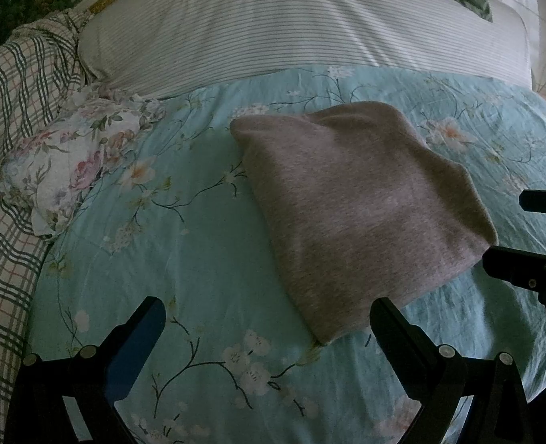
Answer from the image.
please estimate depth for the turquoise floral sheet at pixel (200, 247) 27cm.
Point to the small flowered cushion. (71, 158)
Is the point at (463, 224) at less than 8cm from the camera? No.
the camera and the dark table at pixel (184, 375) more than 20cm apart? No dark table in this image.
